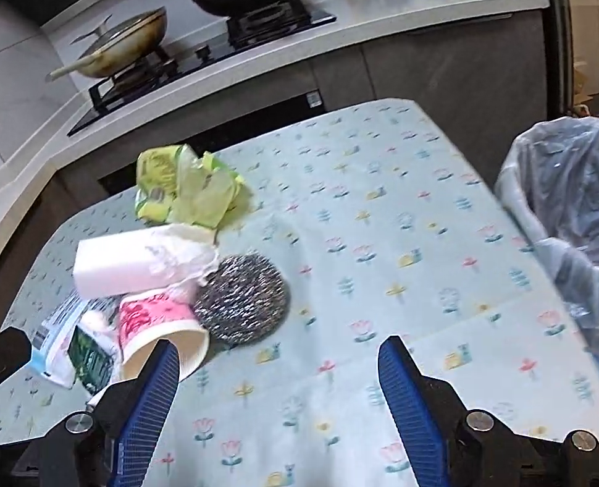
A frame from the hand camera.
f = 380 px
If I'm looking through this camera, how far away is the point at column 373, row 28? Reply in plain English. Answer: Its depth is about 0.718 m.
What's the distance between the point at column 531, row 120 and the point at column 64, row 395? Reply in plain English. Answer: Around 1.180 m.
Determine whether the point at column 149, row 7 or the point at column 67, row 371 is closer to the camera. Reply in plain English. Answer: The point at column 67, row 371 is closest.
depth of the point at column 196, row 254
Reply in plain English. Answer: Roughly 0.309 m from the viewpoint.
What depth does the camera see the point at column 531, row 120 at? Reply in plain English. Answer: Maybe 0.896 m.
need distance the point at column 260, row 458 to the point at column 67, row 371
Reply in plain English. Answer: I'd say 0.236 m.
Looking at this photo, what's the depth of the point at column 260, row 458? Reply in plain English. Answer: Around 0.222 m.
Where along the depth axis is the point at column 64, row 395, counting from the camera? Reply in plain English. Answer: That's 0.315 m.
